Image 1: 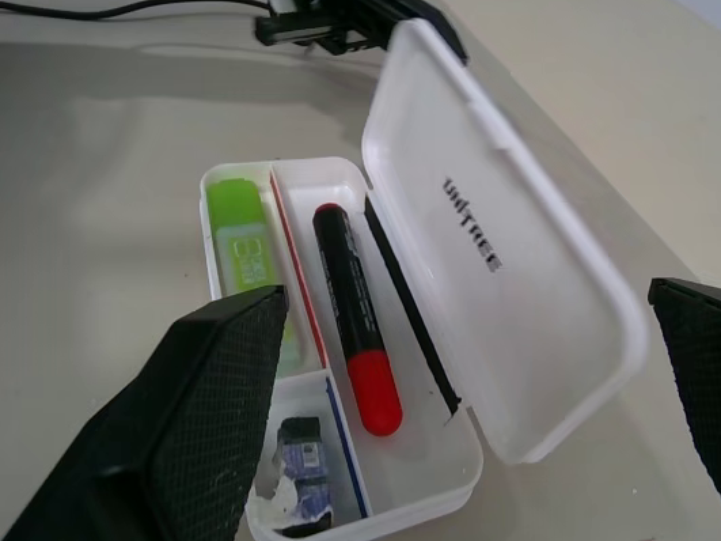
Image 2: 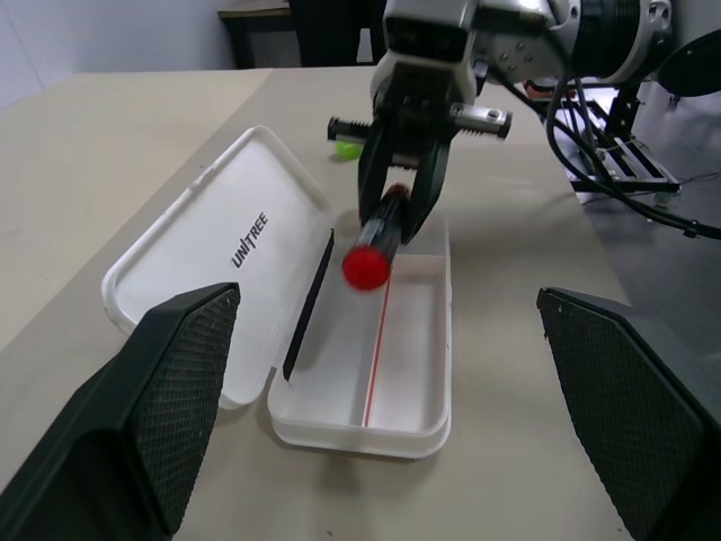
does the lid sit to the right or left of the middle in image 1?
right
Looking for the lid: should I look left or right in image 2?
left
